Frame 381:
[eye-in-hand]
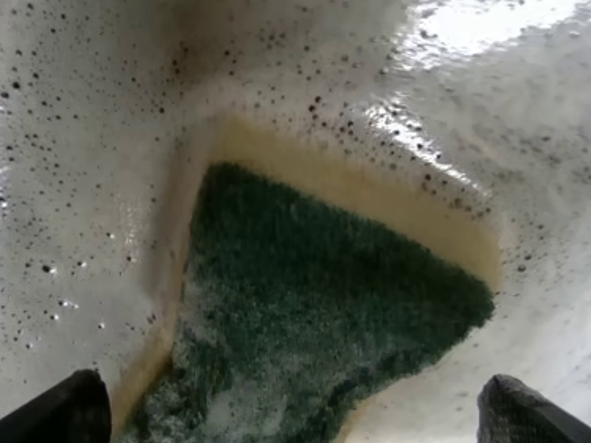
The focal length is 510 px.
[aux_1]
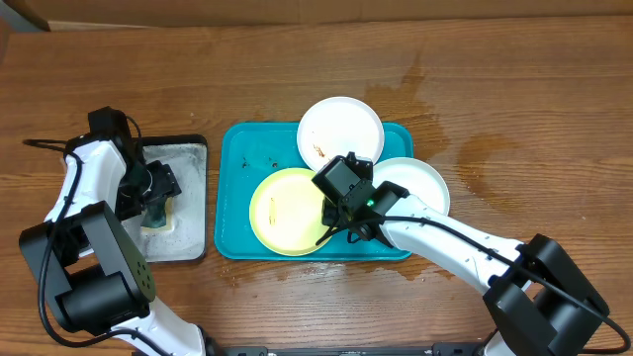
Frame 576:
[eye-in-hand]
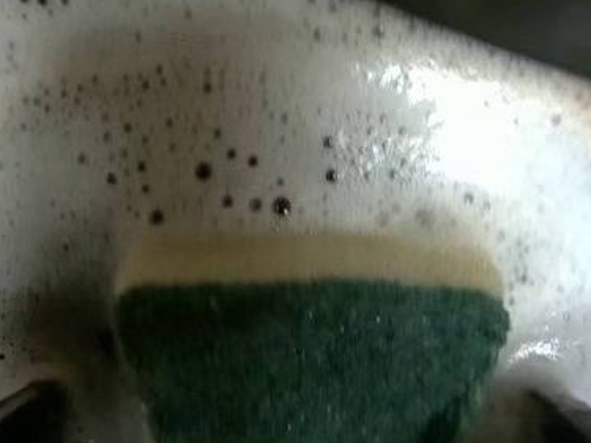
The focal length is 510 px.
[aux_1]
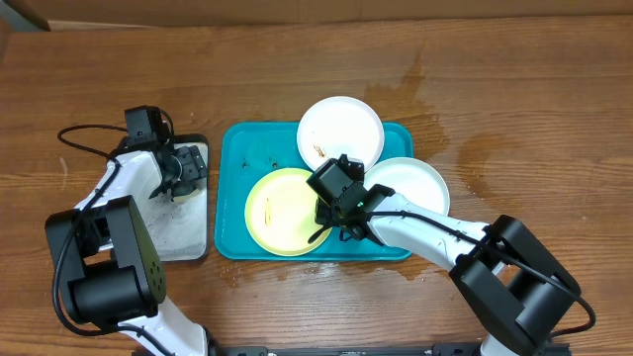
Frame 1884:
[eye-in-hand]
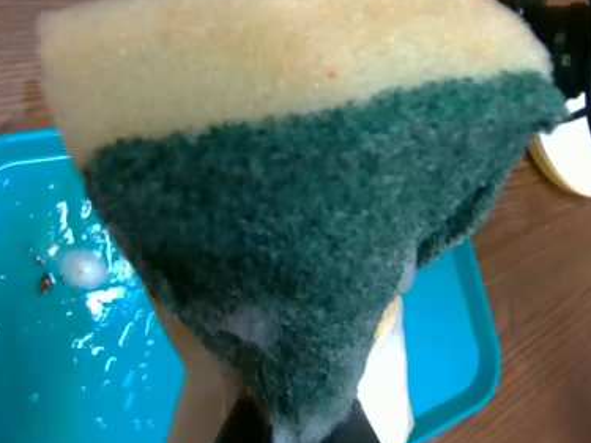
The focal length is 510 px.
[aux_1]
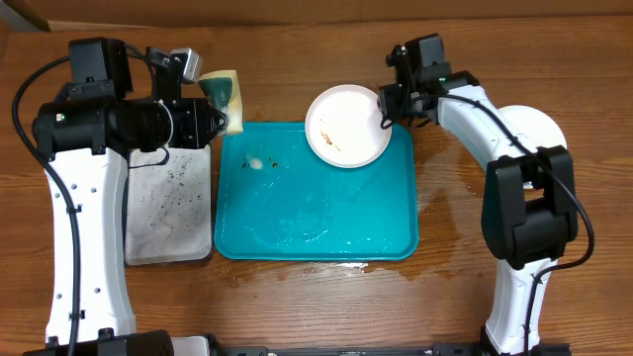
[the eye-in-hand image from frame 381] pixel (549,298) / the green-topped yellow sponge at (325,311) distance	0.047 m
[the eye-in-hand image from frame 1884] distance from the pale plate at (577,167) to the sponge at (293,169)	0.644 m
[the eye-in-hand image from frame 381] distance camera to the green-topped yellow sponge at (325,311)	0.101 m
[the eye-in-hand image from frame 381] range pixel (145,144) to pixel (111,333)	0.045 m
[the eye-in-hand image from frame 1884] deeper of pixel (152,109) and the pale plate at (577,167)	the pale plate at (577,167)
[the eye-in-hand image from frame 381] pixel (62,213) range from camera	0.102 m
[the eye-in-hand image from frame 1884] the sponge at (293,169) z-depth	0.053 m
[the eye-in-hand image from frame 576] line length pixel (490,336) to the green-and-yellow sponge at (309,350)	0.028 m
